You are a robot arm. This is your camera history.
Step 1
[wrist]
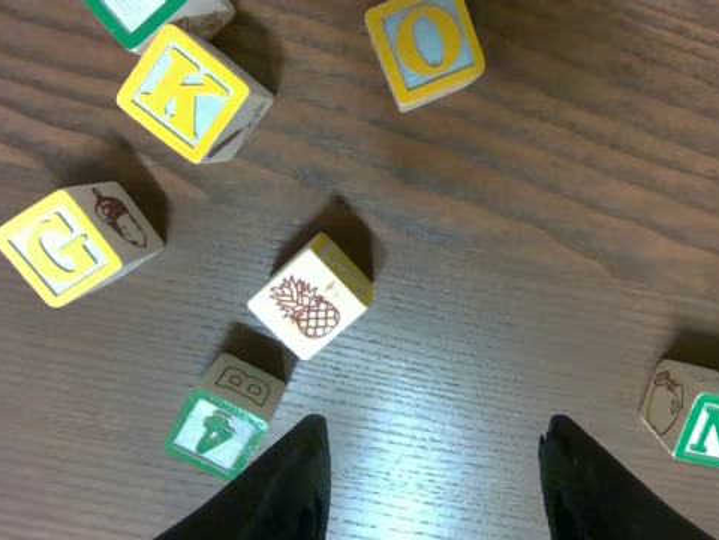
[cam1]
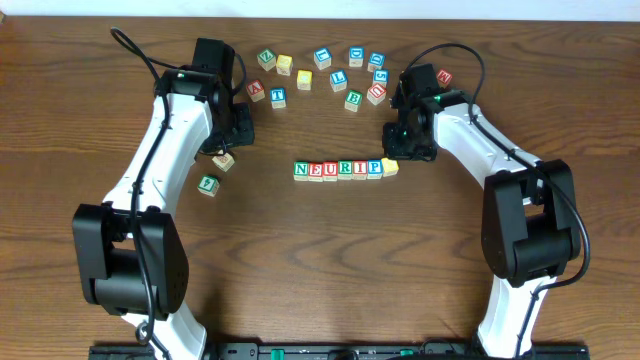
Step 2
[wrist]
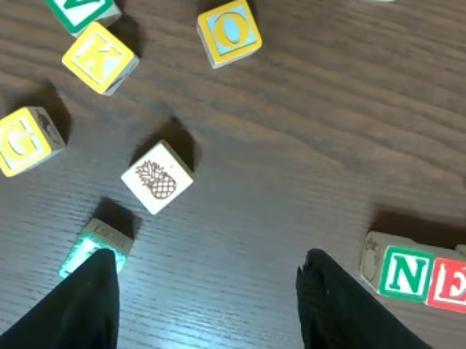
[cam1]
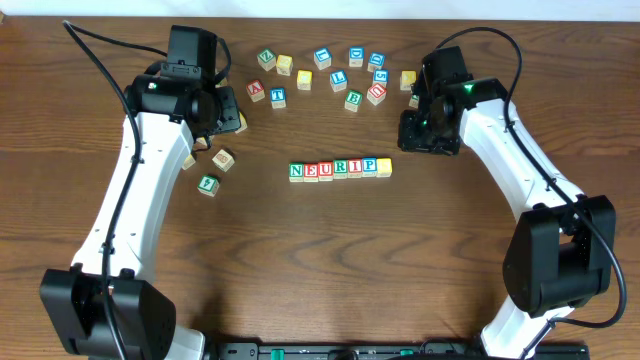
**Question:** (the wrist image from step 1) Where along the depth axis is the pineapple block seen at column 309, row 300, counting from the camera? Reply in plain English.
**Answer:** About 164 mm.

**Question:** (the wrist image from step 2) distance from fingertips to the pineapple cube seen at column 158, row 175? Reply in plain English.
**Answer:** 158 mm in a straight line.

